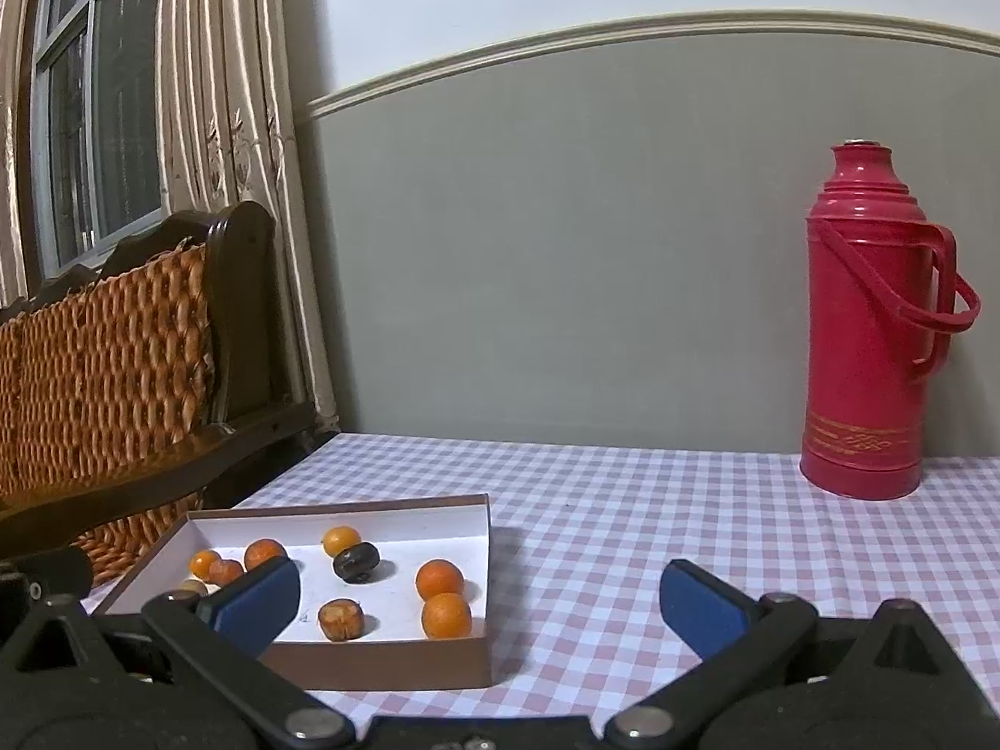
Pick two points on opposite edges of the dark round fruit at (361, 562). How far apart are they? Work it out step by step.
Physical span: about 4.2 cm
Edges: (335, 574), (379, 555)
Span in pixels = sqrt((379 - 335)^2 + (574 - 555)^2) = 48 px
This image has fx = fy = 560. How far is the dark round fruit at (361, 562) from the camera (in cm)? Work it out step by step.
Distance = focal length * physical span / span in pixels = 560 * 4.2 / 48 = 49.0 cm
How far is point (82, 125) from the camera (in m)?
1.33
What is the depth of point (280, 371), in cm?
87.7
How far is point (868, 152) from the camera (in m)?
0.41
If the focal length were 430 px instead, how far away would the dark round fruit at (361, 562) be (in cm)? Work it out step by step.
Distance = focal length * physical span / span in pixels = 430 * 4.2 / 48 = 37.6 cm
